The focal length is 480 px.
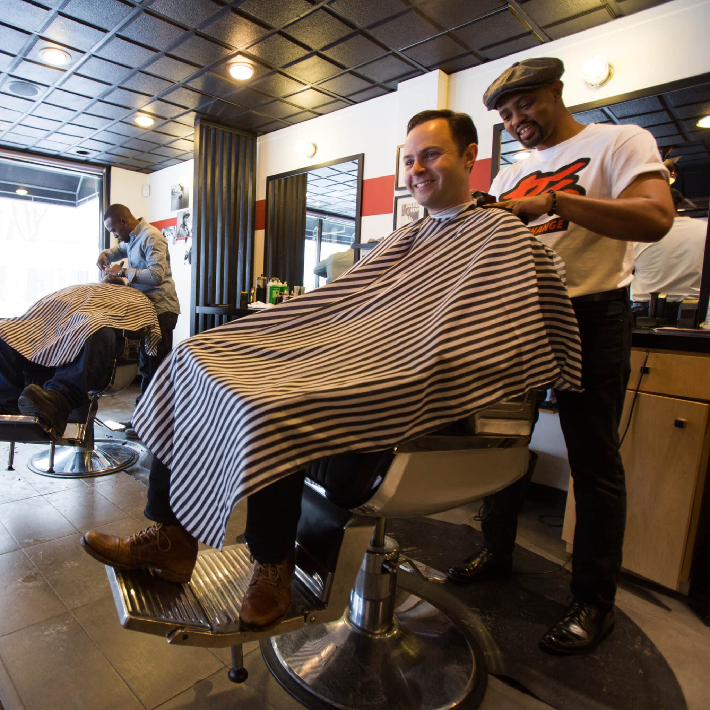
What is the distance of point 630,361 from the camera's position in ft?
4.78

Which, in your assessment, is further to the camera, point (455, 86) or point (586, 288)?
point (455, 86)

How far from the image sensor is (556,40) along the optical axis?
2.83 metres

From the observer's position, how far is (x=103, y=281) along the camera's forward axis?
9.61 ft

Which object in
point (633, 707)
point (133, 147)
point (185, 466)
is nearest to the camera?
point (185, 466)

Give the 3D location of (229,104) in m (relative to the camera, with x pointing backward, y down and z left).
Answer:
(-4.14, -2.18, 1.09)

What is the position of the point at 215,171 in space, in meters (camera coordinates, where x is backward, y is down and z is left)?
(-4.61, -1.77, 1.35)

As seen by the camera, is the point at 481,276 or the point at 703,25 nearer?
the point at 481,276

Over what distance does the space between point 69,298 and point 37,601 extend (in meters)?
1.54

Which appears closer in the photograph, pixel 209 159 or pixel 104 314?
pixel 104 314

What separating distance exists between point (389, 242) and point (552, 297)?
21.7 inches

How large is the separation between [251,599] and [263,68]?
3576 mm

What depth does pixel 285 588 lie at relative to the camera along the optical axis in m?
0.99

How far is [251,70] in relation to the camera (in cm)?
345

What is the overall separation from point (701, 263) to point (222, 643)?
2.54m

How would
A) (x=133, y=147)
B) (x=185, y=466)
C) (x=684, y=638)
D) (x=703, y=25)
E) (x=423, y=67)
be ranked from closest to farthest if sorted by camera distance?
(x=185, y=466) → (x=684, y=638) → (x=703, y=25) → (x=423, y=67) → (x=133, y=147)

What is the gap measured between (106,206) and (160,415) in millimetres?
6094

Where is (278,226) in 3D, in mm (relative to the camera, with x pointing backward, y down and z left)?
(-4879, -1320, 784)

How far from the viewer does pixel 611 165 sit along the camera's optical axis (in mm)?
1328

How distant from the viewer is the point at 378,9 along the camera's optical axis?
2.67 metres

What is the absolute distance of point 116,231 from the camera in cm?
341

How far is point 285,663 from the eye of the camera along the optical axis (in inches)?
47.7

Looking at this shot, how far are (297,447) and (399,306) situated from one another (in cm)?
52
